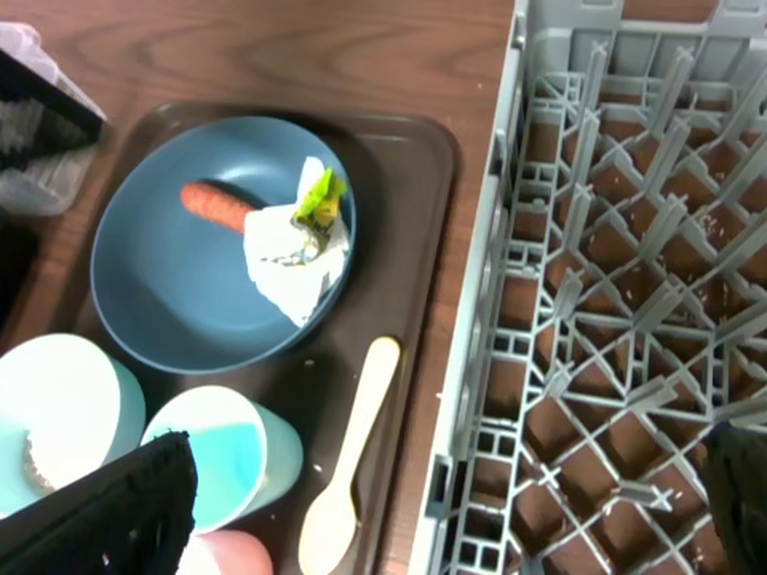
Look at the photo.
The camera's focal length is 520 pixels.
Are my fingertips within 30 inches of the dishwasher rack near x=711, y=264?
=> Yes.
In this picture, how far from the camera is the brown tray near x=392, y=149 (inches)? No need to be exact.
=> 17 inches.
What direction, left or right, puts the gripper in line with the brown tray?
=> Left.
